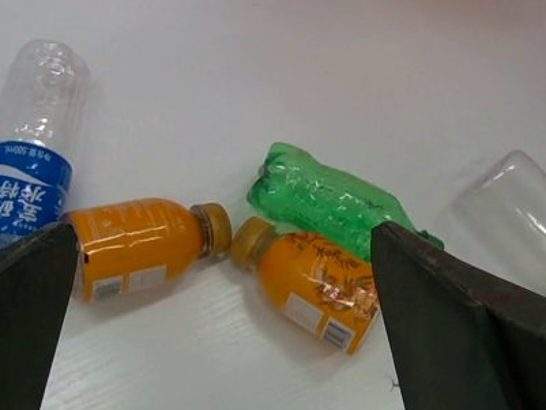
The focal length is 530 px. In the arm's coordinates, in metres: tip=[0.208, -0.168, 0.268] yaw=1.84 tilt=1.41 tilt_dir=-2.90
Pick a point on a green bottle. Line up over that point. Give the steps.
Green bottle: at (312, 196)
Going straight down, the gripper lands at: (174, 377)
Offset right in the image ≈ 0.094 m
Offset up in the image ≈ 0.127 m
Image right, in the arm's axes = (cos(yaw), sin(yaw)) = (cos(1.84), sin(1.84)) = (-0.266, 0.964)
Image up, in the arm's axes = (-sin(yaw), cos(yaw)) = (-0.964, -0.266)
Move = offset right * image right + offset up * image up = 0.094 * (-0.266, 0.964) + 0.127 * (-0.964, -0.266) = (-0.147, 0.057) m
New position = tip + move = (0.208, -0.168) + (-0.147, 0.057) = (0.061, -0.111) m
Length of the move = sqrt((-0.147)^2 + 0.057^2) = 0.158 m
Lined up before the move (within 0.02 m)? 0.158 >= 0.02, so no
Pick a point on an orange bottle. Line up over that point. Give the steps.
Orange bottle: at (139, 244)
Going straight down, the gripper lands at: (174, 377)
Offset right in the image ≈ -0.031 m
Offset up in the image ≈ 0.072 m
Image right, in the arm's axes = (cos(yaw), sin(yaw)) = (cos(1.84), sin(1.84)) = (-0.266, 0.964)
Image up, in the arm's axes = (-sin(yaw), cos(yaw)) = (-0.964, -0.266)
Move = offset right * image right + offset up * image up = -0.031 * (-0.266, 0.964) + 0.072 * (-0.964, -0.266) = (-0.061, -0.049) m
New position = tip + move = (0.208, -0.168) + (-0.061, -0.049) = (0.147, -0.217) m
Length of the move = sqrt((-0.061)^2 + (-0.049)^2) = 0.078 m
Lined up before the move (within 0.02 m)? 0.078 >= 0.02, so no
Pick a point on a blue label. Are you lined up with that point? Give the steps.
Blue label: at (21, 184)
Going straight down, the gripper lands at: (174, 377)
Offset right in the image ≈ -0.113 m
Offset up in the image ≈ 0.109 m
Image right, in the arm's axes = (cos(yaw), sin(yaw)) = (cos(1.84), sin(1.84)) = (-0.266, 0.964)
Image up, in the arm's axes = (-sin(yaw), cos(yaw)) = (-0.964, -0.266)
Move = offset right * image right + offset up * image up = -0.113 * (-0.266, 0.964) + 0.109 * (-0.964, -0.266) = (-0.075, -0.138) m
New position = tip + move = (0.208, -0.168) + (-0.075, -0.138) = (0.133, -0.306) m
Length of the move = sqrt((-0.075)^2 + (-0.138)^2) = 0.157 m
Lined up (within 0.02 m)? 0.157 >= 0.02, so no
